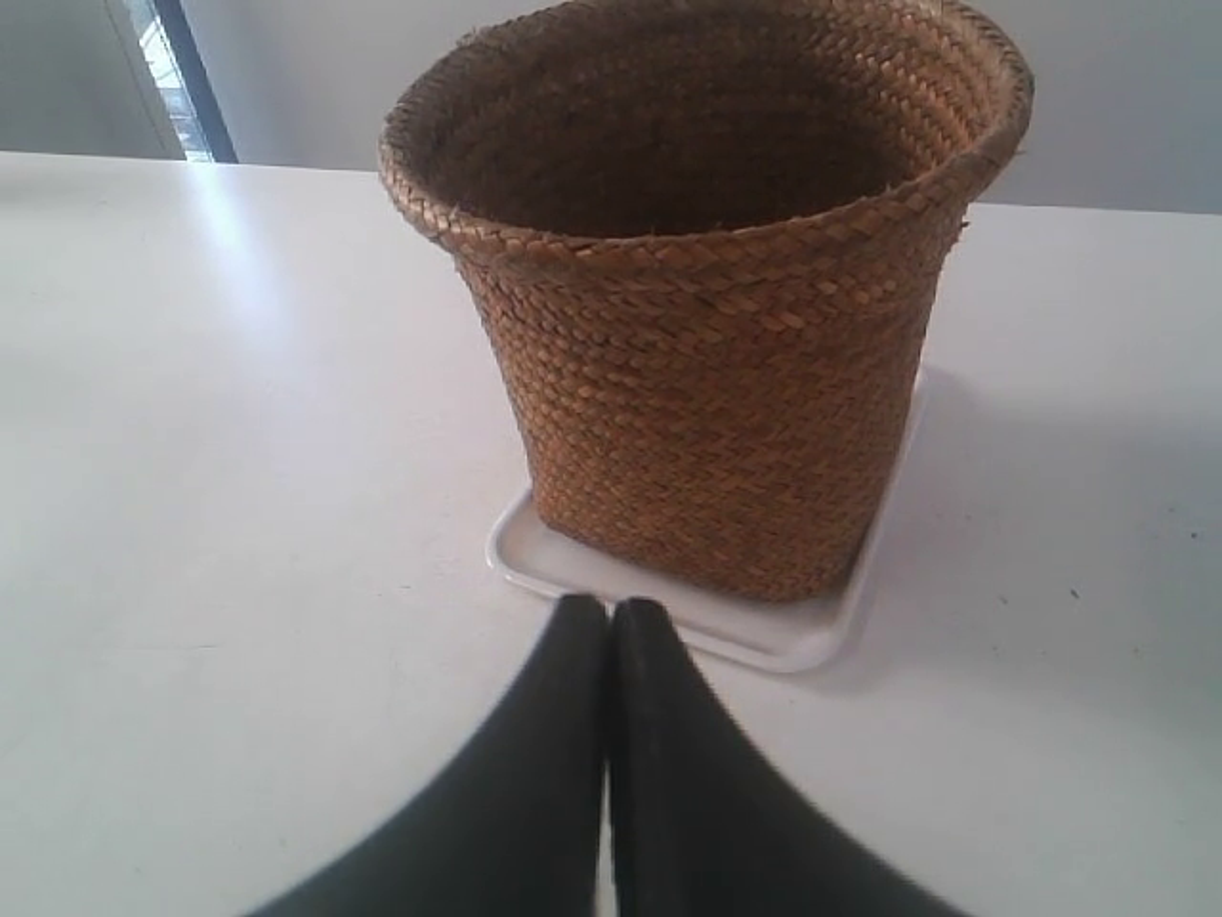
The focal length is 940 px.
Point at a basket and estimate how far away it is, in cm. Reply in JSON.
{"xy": [694, 201], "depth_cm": 54.3}
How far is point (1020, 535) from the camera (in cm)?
48.5
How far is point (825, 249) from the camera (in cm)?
29.3
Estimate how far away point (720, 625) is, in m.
0.460
